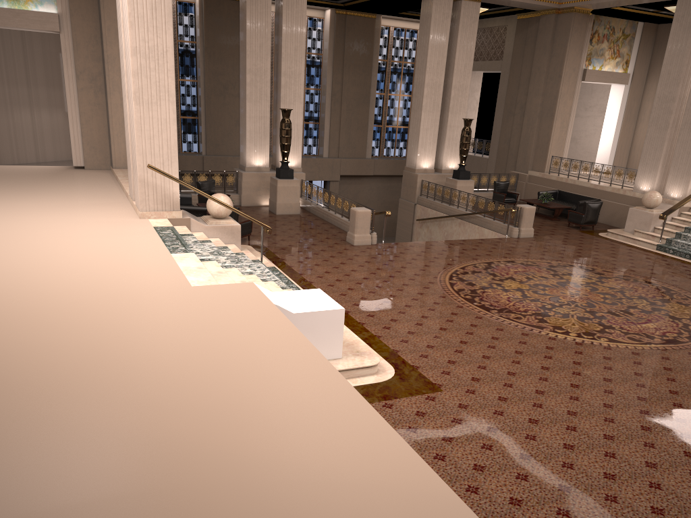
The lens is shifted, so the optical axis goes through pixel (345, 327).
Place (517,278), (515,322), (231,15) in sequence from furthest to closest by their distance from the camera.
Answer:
(231,15), (517,278), (515,322)

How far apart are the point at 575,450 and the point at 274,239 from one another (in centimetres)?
932

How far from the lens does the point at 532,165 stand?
21.7 meters

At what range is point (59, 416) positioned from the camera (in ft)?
14.0

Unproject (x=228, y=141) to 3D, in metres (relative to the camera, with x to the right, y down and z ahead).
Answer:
(-4.62, -7.34, 23.45)

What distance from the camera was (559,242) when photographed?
51.0 feet

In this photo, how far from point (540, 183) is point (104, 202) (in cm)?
1510

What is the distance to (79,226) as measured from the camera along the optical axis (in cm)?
969

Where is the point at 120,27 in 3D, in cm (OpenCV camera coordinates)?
(-396, -529, 1047)

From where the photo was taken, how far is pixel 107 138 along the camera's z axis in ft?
51.4

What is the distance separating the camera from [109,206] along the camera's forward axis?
37.3ft

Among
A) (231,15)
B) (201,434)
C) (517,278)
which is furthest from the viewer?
(231,15)

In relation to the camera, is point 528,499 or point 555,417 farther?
point 555,417

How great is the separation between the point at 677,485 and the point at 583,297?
236 inches

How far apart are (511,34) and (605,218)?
8.46m

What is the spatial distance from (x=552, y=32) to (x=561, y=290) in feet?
42.3

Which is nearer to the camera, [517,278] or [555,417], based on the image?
[555,417]

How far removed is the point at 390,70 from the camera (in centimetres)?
2580

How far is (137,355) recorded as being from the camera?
5.29 meters

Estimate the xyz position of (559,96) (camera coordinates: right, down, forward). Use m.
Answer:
(7.29, -7.87, 20.22)

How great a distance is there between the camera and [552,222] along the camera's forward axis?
59.5 ft

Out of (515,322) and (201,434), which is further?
(515,322)

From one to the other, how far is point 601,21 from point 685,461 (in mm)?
19794
